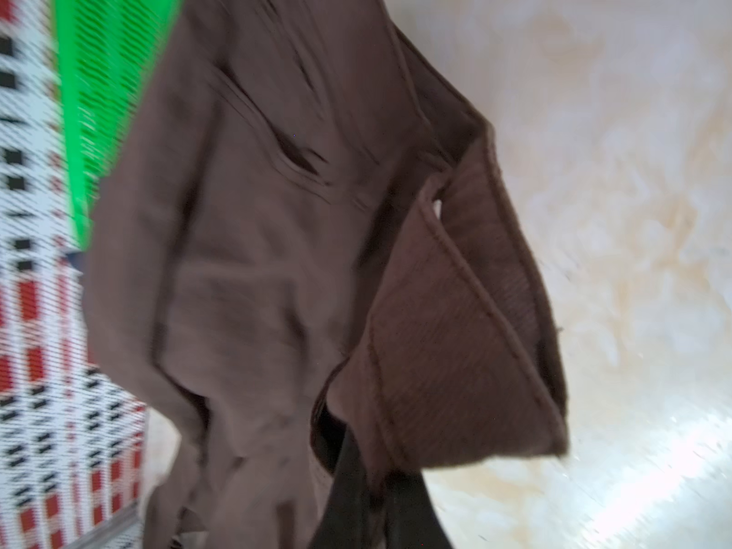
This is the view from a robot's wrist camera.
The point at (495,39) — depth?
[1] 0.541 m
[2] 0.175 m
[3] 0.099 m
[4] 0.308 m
[2]
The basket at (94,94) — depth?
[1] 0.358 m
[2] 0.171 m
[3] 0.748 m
[1]
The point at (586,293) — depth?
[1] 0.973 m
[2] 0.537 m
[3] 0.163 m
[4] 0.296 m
[3]
